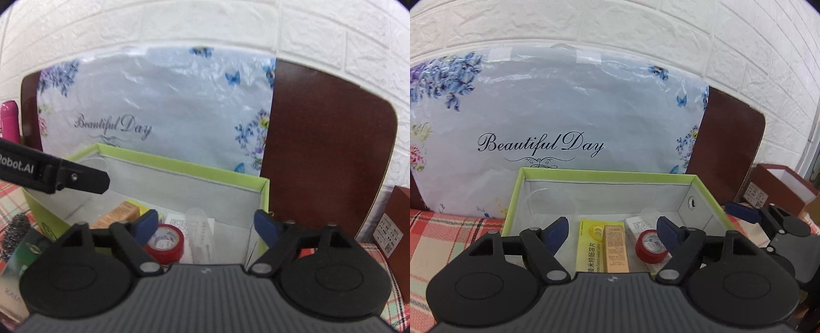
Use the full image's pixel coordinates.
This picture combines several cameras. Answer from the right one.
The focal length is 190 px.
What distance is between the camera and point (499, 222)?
0.868ft

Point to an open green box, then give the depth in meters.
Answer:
(605, 176), 0.270 meters

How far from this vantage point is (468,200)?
24.4 centimetres

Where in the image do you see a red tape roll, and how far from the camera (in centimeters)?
(649, 246), 23.8 centimeters

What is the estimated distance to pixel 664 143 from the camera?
0.277 meters

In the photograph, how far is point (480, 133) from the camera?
19.9cm

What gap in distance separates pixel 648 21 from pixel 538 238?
0.903 ft

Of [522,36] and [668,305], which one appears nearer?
[668,305]

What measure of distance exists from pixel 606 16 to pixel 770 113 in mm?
428

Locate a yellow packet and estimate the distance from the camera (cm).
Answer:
(590,246), 23.9 cm

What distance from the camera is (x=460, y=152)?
0.201 meters

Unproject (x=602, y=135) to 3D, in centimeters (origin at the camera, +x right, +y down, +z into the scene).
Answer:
(-1.3, -5.0, 24.6)

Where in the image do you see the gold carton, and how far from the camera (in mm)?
(615,248), 207 mm

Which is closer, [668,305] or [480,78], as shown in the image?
[668,305]

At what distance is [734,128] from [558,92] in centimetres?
30.9

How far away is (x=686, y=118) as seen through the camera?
26.3 centimetres

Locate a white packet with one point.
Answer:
[641,226]

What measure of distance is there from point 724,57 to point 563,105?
279mm

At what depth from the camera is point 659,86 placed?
22.8cm

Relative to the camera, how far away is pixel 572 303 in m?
0.046

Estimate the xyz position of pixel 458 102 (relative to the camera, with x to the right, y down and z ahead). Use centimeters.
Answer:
(-19.2, -8.8, 16.8)

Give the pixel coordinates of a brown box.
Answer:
[782, 189]

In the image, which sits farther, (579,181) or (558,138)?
(579,181)
